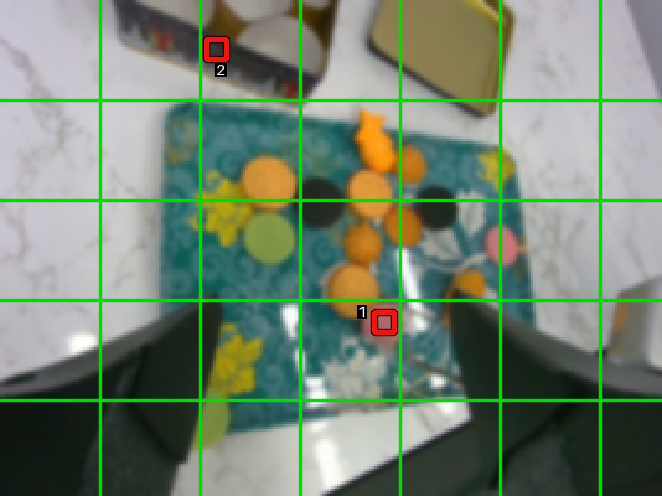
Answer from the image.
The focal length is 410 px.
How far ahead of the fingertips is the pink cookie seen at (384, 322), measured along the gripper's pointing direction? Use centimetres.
10.1 centimetres more.
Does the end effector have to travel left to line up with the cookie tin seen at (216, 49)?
yes
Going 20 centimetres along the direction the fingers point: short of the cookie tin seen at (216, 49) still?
yes
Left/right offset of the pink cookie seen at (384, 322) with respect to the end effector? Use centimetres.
It comes to 4.5 centimetres right.
